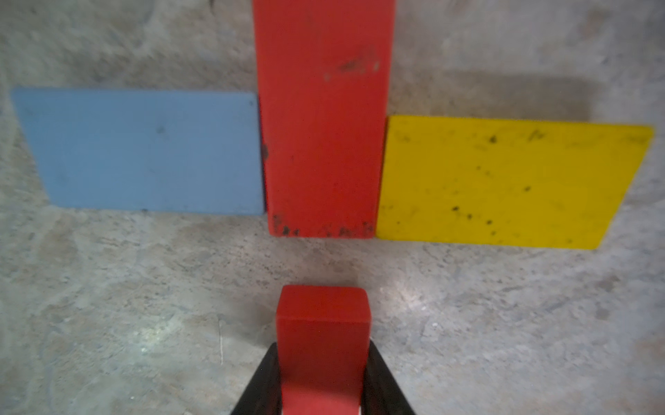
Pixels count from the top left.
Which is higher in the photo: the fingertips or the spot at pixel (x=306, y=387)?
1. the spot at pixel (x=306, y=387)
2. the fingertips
2
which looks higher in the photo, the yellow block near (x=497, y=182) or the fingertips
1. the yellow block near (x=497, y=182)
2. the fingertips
1
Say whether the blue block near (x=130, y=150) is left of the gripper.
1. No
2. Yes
2
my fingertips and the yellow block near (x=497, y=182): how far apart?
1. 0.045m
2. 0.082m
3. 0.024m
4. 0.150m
2
